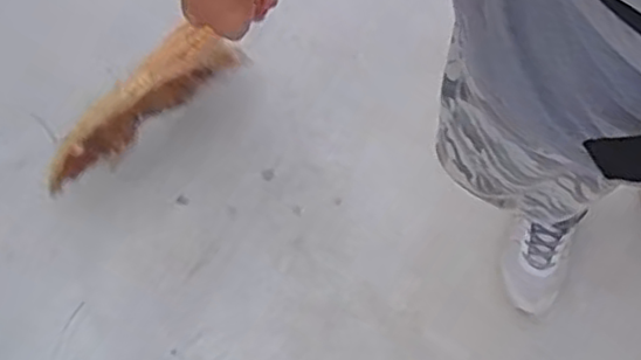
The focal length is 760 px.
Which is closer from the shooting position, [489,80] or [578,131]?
[578,131]

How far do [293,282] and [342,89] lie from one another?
1.284ft

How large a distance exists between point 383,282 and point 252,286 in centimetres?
23.4

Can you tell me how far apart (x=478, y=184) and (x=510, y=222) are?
46.2 cm

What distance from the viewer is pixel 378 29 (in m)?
1.53

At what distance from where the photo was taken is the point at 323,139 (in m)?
1.46

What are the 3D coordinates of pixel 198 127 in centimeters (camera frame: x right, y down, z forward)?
(-23.1, -10.0, 148.3)

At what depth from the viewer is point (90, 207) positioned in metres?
1.43

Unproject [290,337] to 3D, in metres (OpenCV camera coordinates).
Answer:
(-0.049, 0.272, 1.335)

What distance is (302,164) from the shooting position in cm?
144.6

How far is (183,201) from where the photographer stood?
1.45 meters

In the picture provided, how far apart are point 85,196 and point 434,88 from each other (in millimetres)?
686

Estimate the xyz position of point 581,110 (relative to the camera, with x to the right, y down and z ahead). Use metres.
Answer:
(0.194, -0.052, 0.550)

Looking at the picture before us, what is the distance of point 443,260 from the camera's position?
1.35 metres

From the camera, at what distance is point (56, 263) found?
141.4 cm

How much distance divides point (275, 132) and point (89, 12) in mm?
629

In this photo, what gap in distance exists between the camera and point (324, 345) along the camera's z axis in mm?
1324

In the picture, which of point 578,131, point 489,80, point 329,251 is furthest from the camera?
point 329,251

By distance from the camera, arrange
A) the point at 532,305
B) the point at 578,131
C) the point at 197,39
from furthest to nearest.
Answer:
the point at 532,305, the point at 197,39, the point at 578,131

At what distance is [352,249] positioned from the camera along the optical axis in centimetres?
138.2

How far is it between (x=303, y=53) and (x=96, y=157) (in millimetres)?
435

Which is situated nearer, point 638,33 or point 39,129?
point 638,33

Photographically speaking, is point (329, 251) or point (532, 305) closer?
point (532, 305)
